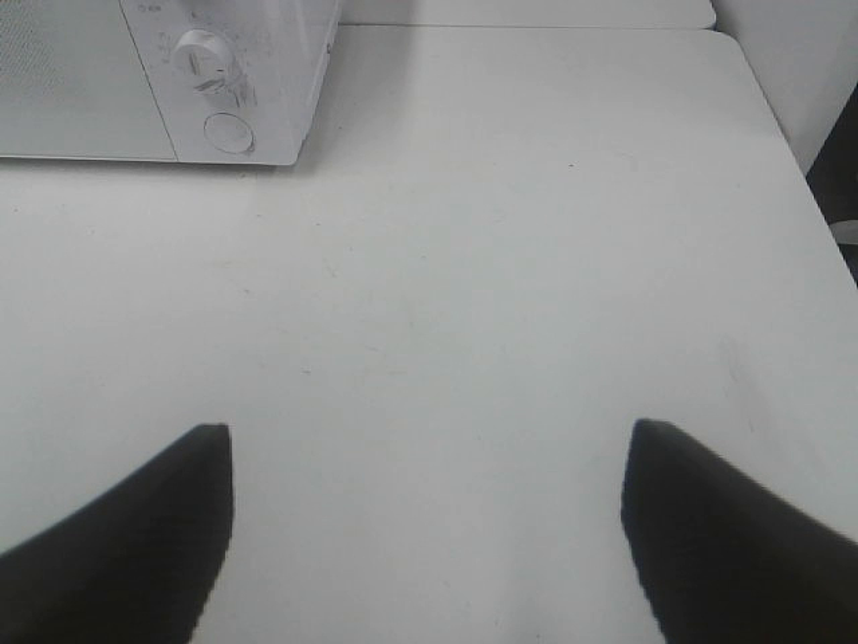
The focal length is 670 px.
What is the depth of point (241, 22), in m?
0.433
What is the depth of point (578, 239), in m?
0.492
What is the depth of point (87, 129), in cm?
50.8
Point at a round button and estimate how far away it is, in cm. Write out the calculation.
Location: (228, 130)
Endpoints: (204, 133), (252, 133)
Apparent size = 252 - 204 = 48 px
True size ≈ 3.6 cm
Depth = focal length · true size / apparent size = 670 · 3.6 / 48 = 50.2 cm
